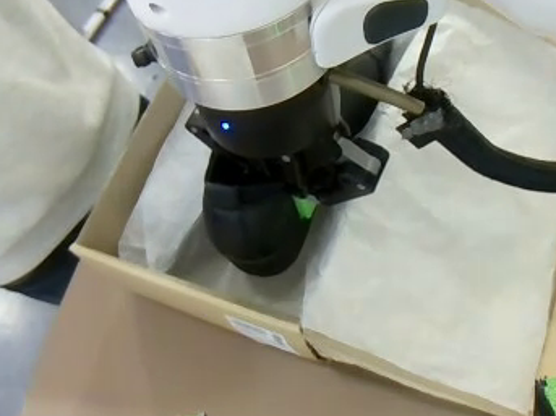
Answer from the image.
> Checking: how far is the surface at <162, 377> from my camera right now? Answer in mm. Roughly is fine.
518 mm.
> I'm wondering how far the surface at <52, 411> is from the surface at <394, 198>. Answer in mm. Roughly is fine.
389 mm.
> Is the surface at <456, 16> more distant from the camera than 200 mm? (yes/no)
Yes.
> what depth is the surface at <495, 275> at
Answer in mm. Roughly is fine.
420 mm.
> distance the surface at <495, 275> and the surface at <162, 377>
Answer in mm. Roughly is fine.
308 mm.
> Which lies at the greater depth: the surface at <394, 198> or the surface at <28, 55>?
The surface at <28, 55>.
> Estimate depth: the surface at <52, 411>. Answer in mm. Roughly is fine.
529 mm.
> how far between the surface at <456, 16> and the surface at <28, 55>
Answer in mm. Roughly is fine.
422 mm.
